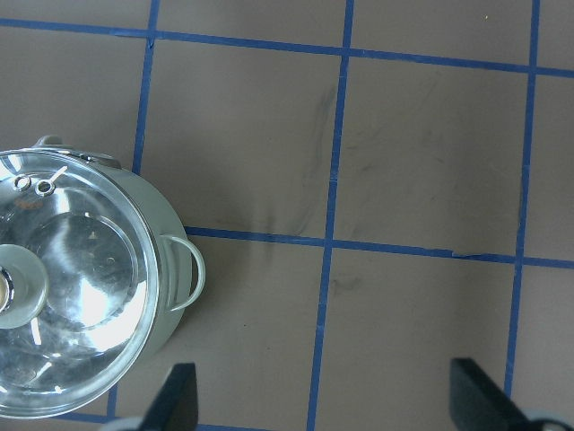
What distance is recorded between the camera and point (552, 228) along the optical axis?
51.0cm

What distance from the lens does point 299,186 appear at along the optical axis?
20.01 inches

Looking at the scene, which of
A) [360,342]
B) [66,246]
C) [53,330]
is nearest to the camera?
[53,330]

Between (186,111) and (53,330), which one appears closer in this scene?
(53,330)

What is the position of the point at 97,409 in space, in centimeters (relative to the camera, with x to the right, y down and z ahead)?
(-23.6, 23.7, 49.9)

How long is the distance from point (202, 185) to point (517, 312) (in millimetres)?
418

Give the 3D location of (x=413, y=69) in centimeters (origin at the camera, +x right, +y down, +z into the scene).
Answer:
(15.0, -17.7, 51.3)

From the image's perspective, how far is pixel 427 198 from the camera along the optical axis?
51.0 cm

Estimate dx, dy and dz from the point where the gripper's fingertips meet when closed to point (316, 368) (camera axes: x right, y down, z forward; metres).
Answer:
(0.018, 0.129, 0.344)

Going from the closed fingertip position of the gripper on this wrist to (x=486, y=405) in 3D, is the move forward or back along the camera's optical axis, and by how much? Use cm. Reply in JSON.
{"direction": "back", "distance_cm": 4.2}

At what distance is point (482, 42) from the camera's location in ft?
1.69

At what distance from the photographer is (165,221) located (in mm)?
421

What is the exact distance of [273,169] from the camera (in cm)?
50.8

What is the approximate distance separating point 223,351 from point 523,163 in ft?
1.43

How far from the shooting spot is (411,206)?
509 millimetres

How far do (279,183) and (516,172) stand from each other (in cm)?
29.3

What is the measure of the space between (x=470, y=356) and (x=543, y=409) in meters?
0.11

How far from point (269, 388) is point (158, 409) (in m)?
0.42

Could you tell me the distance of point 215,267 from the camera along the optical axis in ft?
1.66

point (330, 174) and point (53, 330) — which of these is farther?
point (330, 174)

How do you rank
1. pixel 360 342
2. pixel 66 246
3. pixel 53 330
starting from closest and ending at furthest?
pixel 53 330 < pixel 66 246 < pixel 360 342

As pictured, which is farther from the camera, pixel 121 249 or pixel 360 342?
pixel 360 342

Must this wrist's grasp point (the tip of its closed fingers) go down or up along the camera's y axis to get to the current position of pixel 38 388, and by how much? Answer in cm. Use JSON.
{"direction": "down", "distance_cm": 10.2}

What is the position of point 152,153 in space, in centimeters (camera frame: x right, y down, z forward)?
(-17.0, -7.3, 50.7)

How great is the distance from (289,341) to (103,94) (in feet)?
1.24

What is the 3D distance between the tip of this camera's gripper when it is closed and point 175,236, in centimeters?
26.1

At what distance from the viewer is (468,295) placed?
50.8 centimetres
